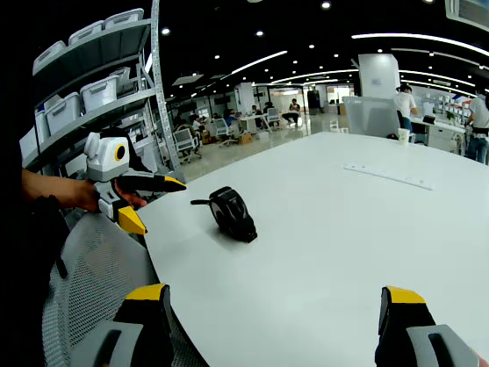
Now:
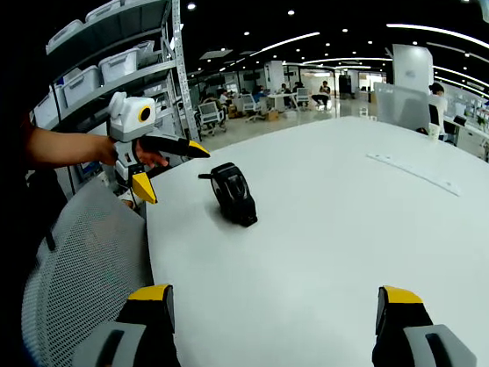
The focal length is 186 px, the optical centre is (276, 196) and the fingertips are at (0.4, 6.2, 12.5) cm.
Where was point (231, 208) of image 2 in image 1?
[232, 227]
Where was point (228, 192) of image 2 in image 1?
[230, 213]
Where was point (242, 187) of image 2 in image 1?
[242, 207]
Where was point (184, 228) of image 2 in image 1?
[188, 250]
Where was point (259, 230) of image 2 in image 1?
[260, 244]
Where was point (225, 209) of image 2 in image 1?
[225, 229]
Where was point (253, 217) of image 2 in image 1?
[253, 233]
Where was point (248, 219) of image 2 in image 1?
[249, 236]
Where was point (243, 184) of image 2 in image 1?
[242, 205]
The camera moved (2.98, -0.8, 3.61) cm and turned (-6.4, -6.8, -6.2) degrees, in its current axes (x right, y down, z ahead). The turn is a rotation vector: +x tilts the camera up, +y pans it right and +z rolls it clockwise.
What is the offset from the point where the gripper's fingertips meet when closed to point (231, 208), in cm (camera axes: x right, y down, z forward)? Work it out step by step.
In image 1: (232, 227)
Lens distortion: small
With the camera's turn undone = (232, 227) rotated by (6.4, 6.8, 6.2) degrees = (253, 202)
Shift in x = 253 − 231 = 22 px
Pixels from centre = 253 − 276 = -23 px
Depth = (focal length × move right − pixels from centre × move ahead) ÷ shift = (186 × 2.98 − (-23) × 3.61) ÷ 22 = (554.28 − (-83.03)) ÷ 22 = 637.31 ÷ 22 = 29.0 cm
Right of the camera ≈ -7.2 cm
Down from the camera ≈ 1.9 cm
Offset = (right, down, depth) − fingertips = (-7.2, 1.9, 29.0) − (0.4, 6.2, 12.5) = (-7.6, -4.3, 16.5) cm
Between the fingers? no
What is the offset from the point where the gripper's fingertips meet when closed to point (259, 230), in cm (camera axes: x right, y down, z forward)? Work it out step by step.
In image 1: (260, 244)
Lens distortion: small
With the camera's turn undone = (260, 244) rotated by (6.4, 6.8, 6.2) degrees = (278, 221)
Shift in x = 278 − 259 = 19 px
Pixels from centre = 278 − 276 = 2 px
Depth = (focal length × move right − pixels from centre × move ahead) ÷ shift = (186 × 2.98 − 2 × 3.61) ÷ 19 = (554.28 − 7.22) ÷ 19 = 547.06 ÷ 19 = 28.8 cm
Right of the camera = (x − centre x) × depth ÷ focal length = (259 − 276) × 28.8 ÷ 186 = -2.6 cm
Down from the camera = (y − centre y) × depth ÷ focal length = (230 − 196) × 28.8 ÷ 186 = 5.3 cm
Offset = (right, down, depth) − fingertips = (-2.6, 5.3, 28.8) − (0.4, 6.2, 12.5) = (-3.0, -0.9, 16.3) cm
Between the fingers? no
